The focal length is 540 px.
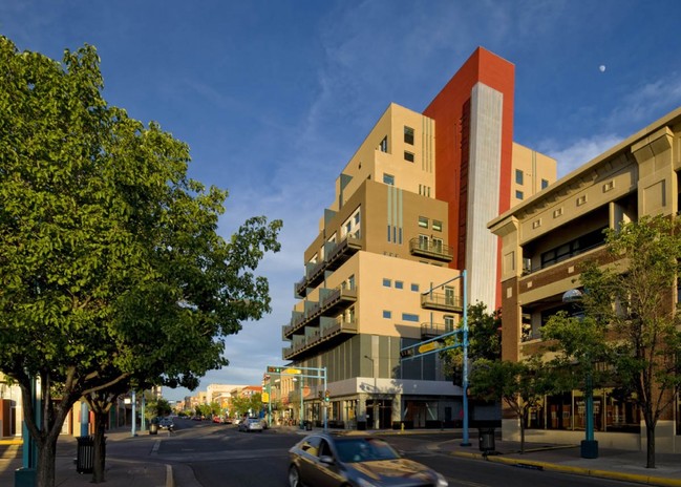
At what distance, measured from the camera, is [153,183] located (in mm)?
10680

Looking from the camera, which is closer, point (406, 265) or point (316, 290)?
point (406, 265)

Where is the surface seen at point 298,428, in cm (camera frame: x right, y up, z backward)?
(-467, -2059, -5991)

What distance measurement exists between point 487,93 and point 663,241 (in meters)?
48.0

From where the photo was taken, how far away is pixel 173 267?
35.0ft

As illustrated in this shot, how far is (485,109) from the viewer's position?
61.6m

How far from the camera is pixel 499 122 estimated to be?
206 feet

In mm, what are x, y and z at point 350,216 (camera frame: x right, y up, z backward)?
(1273, 3247, -65375)

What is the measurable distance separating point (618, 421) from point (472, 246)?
35.1 metres

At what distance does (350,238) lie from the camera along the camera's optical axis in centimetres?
6059

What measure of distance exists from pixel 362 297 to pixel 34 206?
48972 millimetres

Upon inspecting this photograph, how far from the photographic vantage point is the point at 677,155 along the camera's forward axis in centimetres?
2355

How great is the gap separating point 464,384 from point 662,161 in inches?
628

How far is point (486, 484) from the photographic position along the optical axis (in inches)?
575

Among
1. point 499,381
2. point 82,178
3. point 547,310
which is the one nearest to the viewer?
point 82,178

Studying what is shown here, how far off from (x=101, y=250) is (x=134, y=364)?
253 cm

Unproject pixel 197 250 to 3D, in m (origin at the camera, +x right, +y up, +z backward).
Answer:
(-3.05, -0.15, -11.50)

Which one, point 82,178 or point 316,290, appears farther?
point 316,290

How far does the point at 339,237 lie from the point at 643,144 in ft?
152

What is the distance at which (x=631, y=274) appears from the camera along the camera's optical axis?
18.5 m

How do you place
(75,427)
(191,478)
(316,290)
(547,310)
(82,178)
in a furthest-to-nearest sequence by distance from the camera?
(316,290) → (75,427) → (547,310) → (191,478) → (82,178)

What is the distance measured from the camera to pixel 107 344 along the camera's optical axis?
10.5 meters

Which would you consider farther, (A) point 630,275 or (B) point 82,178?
(A) point 630,275
